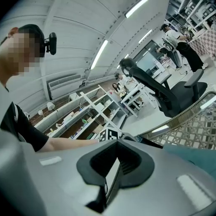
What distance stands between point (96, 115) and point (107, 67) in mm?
3398

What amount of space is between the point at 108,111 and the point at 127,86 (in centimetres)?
154.0

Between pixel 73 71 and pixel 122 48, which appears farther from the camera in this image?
pixel 122 48

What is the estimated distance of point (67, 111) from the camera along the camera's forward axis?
2014 mm

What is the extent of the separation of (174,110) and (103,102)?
114.71 inches

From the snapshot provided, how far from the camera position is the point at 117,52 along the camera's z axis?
2.924 metres

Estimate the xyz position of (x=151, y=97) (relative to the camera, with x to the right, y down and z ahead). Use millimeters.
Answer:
(1587, -372, 1982)

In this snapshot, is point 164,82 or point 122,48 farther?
point 122,48

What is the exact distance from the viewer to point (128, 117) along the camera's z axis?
266.1 centimetres

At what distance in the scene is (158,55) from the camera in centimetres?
286.1

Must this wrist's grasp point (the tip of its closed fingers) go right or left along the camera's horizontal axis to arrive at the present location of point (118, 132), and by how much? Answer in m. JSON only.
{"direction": "right", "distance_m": 0.033}

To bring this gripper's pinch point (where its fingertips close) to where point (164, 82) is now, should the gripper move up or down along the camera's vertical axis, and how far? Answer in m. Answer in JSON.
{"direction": "up", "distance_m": 0.442}

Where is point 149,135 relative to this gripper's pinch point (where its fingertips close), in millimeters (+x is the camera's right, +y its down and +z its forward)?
(241, 116, 212)

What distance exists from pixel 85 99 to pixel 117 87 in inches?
55.40

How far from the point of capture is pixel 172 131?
8.02 inches

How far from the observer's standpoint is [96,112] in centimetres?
254.2

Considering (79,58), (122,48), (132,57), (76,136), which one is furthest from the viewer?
(132,57)

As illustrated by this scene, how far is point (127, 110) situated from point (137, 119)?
1.108 meters

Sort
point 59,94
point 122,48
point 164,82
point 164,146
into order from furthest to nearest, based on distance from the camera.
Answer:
point 122,48, point 59,94, point 164,82, point 164,146

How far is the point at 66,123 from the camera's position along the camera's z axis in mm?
1481

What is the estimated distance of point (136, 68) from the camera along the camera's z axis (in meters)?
0.390

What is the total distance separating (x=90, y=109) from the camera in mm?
2632

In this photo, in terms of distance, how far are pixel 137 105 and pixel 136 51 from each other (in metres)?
4.378

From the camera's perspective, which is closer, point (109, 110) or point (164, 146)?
point (164, 146)

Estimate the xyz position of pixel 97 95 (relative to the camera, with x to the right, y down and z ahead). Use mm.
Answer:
(-525, -670, 3320)

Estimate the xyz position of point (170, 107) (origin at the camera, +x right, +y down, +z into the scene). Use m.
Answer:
(0.614, -0.007, 0.456)

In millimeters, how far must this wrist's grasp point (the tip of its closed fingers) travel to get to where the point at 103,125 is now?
2109
